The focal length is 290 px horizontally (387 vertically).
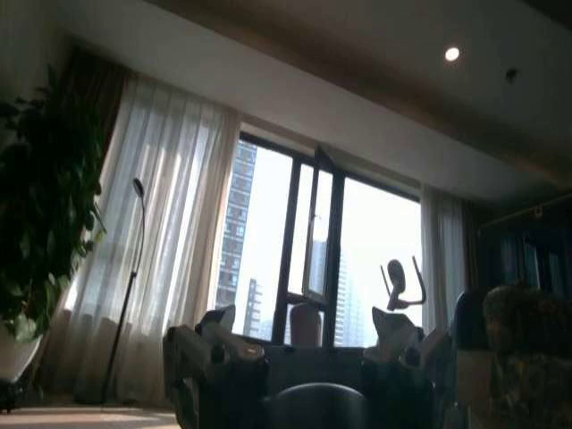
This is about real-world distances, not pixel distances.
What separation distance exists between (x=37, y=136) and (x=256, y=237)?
79.38 inches

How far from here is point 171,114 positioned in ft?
10.299

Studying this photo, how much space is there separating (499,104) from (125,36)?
3.483m

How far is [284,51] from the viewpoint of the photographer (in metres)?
2.494

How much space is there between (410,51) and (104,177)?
9.630 feet

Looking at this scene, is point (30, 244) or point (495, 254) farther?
point (495, 254)

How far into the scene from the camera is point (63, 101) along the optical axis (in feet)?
8.494

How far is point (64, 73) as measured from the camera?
270.1 centimetres

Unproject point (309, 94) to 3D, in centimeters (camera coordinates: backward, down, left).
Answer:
(-276.7, -88.4, -19.7)

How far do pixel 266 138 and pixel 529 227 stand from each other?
10.374 ft

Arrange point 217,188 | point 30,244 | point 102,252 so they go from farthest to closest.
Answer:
point 217,188
point 102,252
point 30,244

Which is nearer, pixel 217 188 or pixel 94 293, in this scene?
pixel 94 293

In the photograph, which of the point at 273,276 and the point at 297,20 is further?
the point at 273,276

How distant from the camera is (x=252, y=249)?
3.304 m

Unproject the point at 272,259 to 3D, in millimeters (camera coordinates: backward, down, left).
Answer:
(-3349, 360, 194)

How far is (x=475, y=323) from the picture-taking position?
1570 mm

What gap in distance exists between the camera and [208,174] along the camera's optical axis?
10.166 feet

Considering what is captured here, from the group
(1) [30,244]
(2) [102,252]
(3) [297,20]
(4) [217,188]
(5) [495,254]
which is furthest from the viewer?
(5) [495,254]

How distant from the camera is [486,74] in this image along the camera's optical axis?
252.7 centimetres

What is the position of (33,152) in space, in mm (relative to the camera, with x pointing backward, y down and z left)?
(-1974, -335, 1739)

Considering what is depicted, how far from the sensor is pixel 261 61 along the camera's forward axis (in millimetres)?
2518

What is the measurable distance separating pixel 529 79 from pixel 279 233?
2604 millimetres

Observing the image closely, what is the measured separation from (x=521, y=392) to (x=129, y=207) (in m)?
3.047
